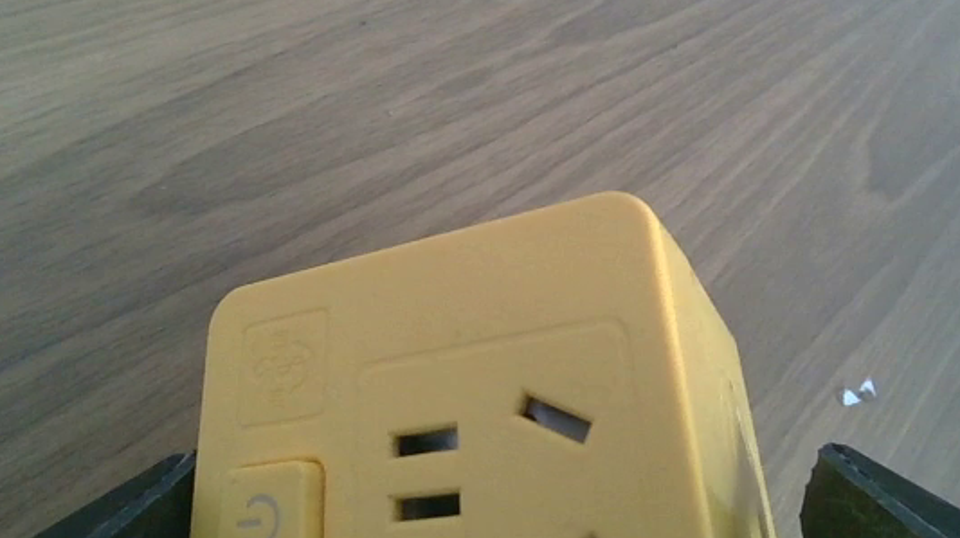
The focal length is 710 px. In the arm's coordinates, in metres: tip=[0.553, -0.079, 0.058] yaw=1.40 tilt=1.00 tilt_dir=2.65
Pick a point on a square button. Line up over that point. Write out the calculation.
Square button: at (274, 502)
Going straight down, the gripper lands at: (510, 494)
Offset right in the picture ≈ -0.031 m
Offset up in the picture ≈ -0.002 m
Picture right, in the arm's axes = (cos(yaw), sin(yaw)) = (cos(1.40), sin(1.40)) = (0.170, 0.985)
Picture up, in the arm's axes = (-sin(yaw), cos(yaw)) = (-0.985, 0.170)
Move = offset right × picture right + offset up × picture up = -0.031 × (0.170, 0.985) + (-0.002) × (-0.985, 0.170) = (-0.003, -0.031) m
Goal = tip + move = (0.553, -0.079) + (-0.003, -0.031) = (0.550, -0.110) m
Length of the move = √((-0.003)² + (-0.031)²) = 0.031 m
Lined up before the move (within 0.02 m)? 0.031 ≥ 0.02, so no
